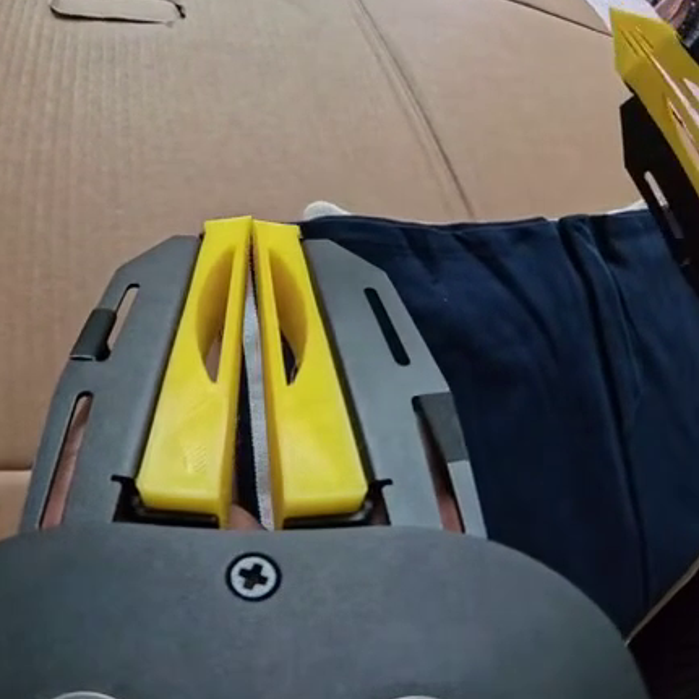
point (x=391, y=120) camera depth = 57.6 cm
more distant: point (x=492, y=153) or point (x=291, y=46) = point (x=492, y=153)
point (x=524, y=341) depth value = 51.3 cm
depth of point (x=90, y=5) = 41.5 cm
